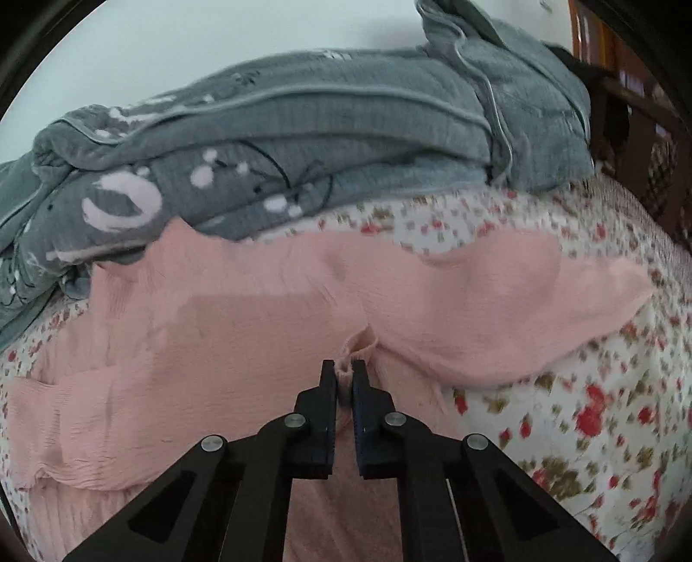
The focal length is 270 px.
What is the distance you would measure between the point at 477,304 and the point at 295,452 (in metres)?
0.133

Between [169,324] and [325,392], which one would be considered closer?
[325,392]

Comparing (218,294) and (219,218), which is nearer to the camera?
(218,294)

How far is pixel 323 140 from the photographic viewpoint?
0.729 ft

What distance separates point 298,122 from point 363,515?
0.950 feet

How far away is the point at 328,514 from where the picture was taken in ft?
0.311

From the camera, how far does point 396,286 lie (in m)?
0.176

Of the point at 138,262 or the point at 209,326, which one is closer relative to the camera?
the point at 209,326

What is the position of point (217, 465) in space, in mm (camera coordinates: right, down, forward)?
(-33, 44, 56)

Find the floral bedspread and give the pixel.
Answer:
(605,410)

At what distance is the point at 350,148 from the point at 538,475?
30.3cm

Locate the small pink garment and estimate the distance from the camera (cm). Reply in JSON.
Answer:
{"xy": [242, 328], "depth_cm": 17.1}

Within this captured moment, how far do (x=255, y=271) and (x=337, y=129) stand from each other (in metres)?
0.154

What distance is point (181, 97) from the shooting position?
20.7cm

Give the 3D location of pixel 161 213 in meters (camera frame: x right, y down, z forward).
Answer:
(-0.173, -0.083, 0.203)

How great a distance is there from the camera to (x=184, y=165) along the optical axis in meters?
0.194

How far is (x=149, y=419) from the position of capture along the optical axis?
0.125 metres

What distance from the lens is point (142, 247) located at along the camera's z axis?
0.720 feet

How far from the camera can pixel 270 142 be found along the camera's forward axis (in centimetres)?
20.9
